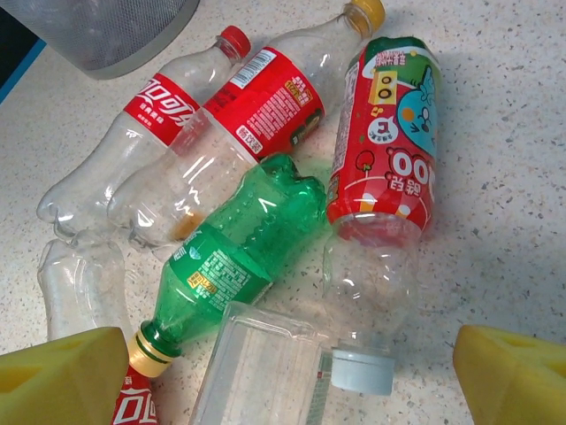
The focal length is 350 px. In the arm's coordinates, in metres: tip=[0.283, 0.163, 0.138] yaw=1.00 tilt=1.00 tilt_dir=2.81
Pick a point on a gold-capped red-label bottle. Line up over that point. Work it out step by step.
Gold-capped red-label bottle: pixel (270, 97)
Where the gripper would land: (353, 369)
Error right in the image ≈ -0.034 m
Error up in the image ≈ 0.167 m
Image right, in the arm's axes = (cos(yaw), sin(yaw)) = (cos(1.00), sin(1.00)) = (0.540, 0.841)
Image up, in the arm's axes = (-sin(yaw), cos(yaw)) = (-0.841, 0.540)
Move = error right · image right + error up · image up = -0.034 · (0.540, 0.841) + 0.167 · (-0.841, 0.540) = (-0.159, 0.062) m
Target = tip + move = (0.283, 0.163) + (-0.159, 0.062) = (0.124, 0.225) m
Distance to move = √((-0.159)² + 0.062²) = 0.171 m
Lined up already (within 0.02 m)? 0.171 ≥ 0.02, so no
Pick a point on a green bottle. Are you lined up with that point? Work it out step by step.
Green bottle: pixel (243, 243)
Where the gripper would land: (353, 369)
Error right in the image ≈ -0.055 m
Error up in the image ≈ 0.069 m
Image right, in the arm's axes = (cos(yaw), sin(yaw)) = (cos(1.00), sin(1.00)) = (0.540, 0.841)
Image up, in the arm's axes = (-sin(yaw), cos(yaw)) = (-0.841, 0.540)
Move = error right · image right + error up · image up = -0.055 · (0.540, 0.841) + 0.069 · (-0.841, 0.540) = (-0.088, -0.009) m
Target = tip + move = (0.283, 0.163) + (-0.088, -0.009) = (0.195, 0.154) m
Distance to move = √((-0.088)² + (-0.009)²) = 0.088 m
Lined up (within 0.02 m)? 0.088 ≥ 0.02, so no
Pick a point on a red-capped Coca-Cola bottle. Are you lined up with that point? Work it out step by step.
Red-capped Coca-Cola bottle: pixel (164, 111)
Where the gripper would land: (353, 369)
Error right in the image ≈ -0.136 m
Error up in the image ≈ 0.204 m
Image right, in the arm's axes = (cos(yaw), sin(yaw)) = (cos(1.00), sin(1.00)) = (0.540, 0.841)
Image up, in the arm's axes = (-sin(yaw), cos(yaw)) = (-0.841, 0.540)
Move = error right · image right + error up · image up = -0.136 · (0.540, 0.841) + 0.204 · (-0.841, 0.540) = (-0.245, -0.004) m
Target = tip + move = (0.283, 0.163) + (-0.245, -0.004) = (0.038, 0.159) m
Distance to move = √((-0.245)² + (-0.004)²) = 0.245 m
Lined up (within 0.02 m)? 0.245 ≥ 0.02, so no
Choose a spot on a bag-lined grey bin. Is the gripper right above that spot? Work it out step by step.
Bag-lined grey bin: pixel (97, 31)
Where the gripper would land: (353, 369)
Error right in the image ≈ -0.248 m
Error up in the image ≈ 0.359 m
Image right, in the arm's axes = (cos(yaw), sin(yaw)) = (cos(1.00), sin(1.00)) = (0.540, 0.841)
Image up, in the arm's axes = (-sin(yaw), cos(yaw)) = (-0.841, 0.540)
Move = error right · image right + error up · image up = -0.248 · (0.540, 0.841) + 0.359 · (-0.841, 0.540) = (-0.436, -0.015) m
Target = tip + move = (0.283, 0.163) + (-0.436, -0.015) = (-0.153, 0.148) m
Distance to move = √((-0.436)² + (-0.015)²) = 0.436 m
Lined up (within 0.02 m)? 0.436 ≥ 0.02, so no
